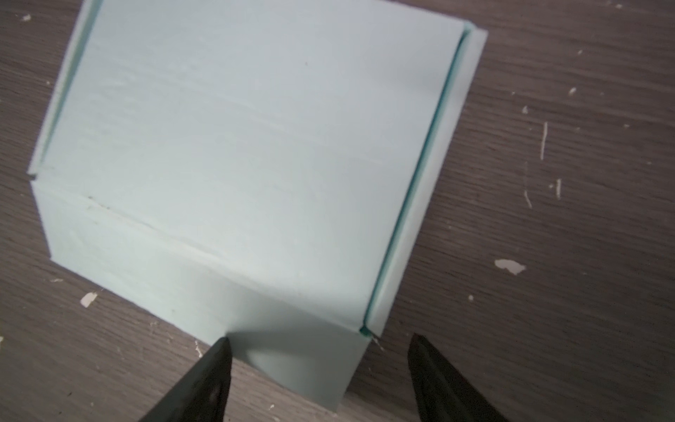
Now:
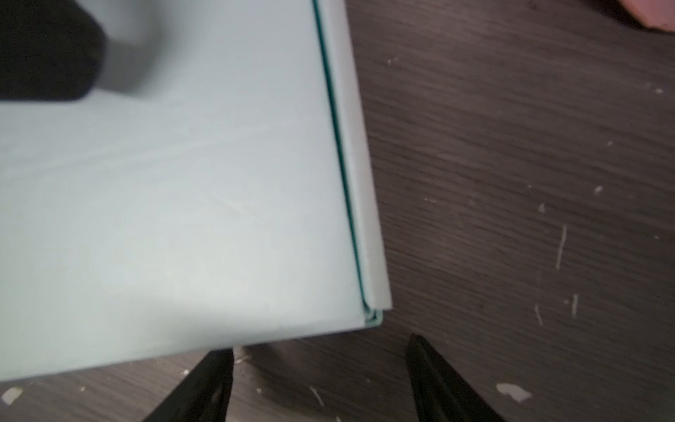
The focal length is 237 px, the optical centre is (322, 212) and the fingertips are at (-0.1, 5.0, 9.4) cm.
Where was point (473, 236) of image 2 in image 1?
[467, 138]
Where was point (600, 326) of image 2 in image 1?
[582, 204]
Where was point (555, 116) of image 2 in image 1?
[532, 34]
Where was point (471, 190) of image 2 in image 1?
[464, 101]
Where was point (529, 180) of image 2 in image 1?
[513, 88]
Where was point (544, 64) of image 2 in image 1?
out of view
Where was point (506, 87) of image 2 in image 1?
[488, 15]
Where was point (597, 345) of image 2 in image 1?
[581, 221]
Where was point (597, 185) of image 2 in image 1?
[572, 87]
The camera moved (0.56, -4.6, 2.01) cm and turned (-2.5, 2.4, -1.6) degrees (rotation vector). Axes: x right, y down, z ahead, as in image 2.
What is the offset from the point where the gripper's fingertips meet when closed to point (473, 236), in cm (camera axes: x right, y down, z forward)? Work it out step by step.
Same point in image 1: (467, 138)
Lens distortion: small
Without the rotation = (467, 138) rotated by (2.5, -2.4, 1.6) degrees = (458, 132)
Parallax in y = 132 − 236 = -104 px
Pixels from centre = 132 − 212 = -80 px
Depth = (focal length × move down − pixels from centre × move ahead) / parallax = (237 × (-4.6) − (-80) × 2.01) / (-104) = (-1090.2 − (-160.8)) / (-104) = -929.4 / (-104) = 8.9 cm
Right of the camera = (x − centre x) × depth / focal length = (473 − 322) × 8.9 / 237 = 5.7 cm
Down from the camera = (y − centre y) × depth / focal length = (236 − 212) × 8.9 / 237 = 0.9 cm
From the fingertips = (right, down, depth) − fingertips = (5.7, 0.9, 8.9) − (-0.1, 5.0, 9.4) = (5.8, -4.1, -0.5) cm
Between the fingers? no
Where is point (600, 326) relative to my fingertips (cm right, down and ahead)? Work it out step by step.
Same point in image 1: (582, 204)
Lens distortion: small
Without the rotation = (582, 204) rotated by (2.5, -2.4, 1.6) degrees = (562, 201)
Parallax in y = 201 − 326 = -125 px
Pixels from centre = 201 − 212 = -11 px
Depth = (focal length × move down − pixels from centre × move ahead) / parallax = (237 × (-4.6) − (-11) × 2.01) / (-125) = (-1090.2 − (-22.11)) / (-125) = -1068.09 / (-125) = 8.5 cm
Right of the camera ≈ 10.0 cm
Down from the camera ≈ 3.8 cm
From the fingertips = (right, down, depth) − fingertips = (10.0, 3.8, 8.5) − (-0.1, 5.0, 9.4) = (10.1, -1.2, -0.9) cm
Between the fingers? no
